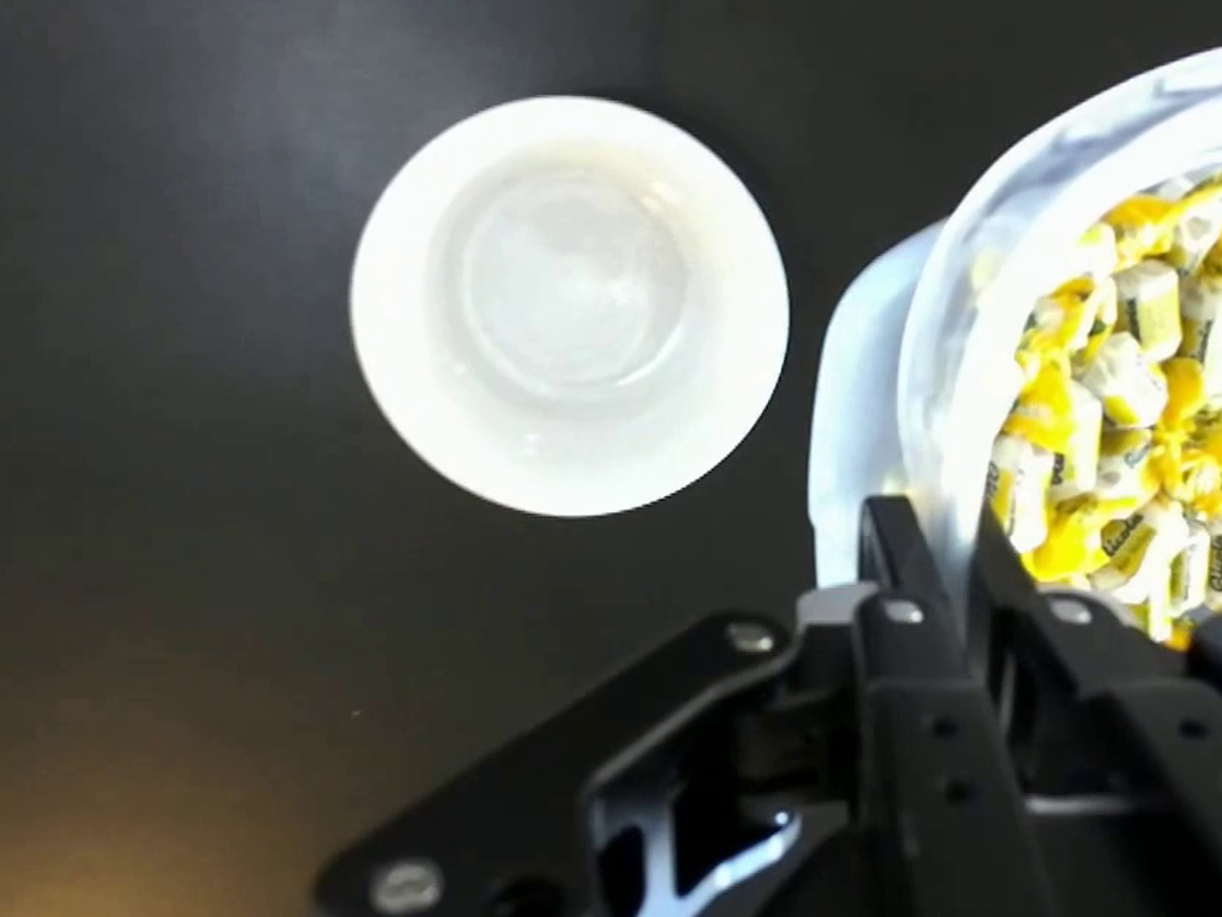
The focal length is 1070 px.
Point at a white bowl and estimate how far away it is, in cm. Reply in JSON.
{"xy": [568, 304], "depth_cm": 47.2}
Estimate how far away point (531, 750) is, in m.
0.102
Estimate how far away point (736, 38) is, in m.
0.450
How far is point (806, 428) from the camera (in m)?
0.512
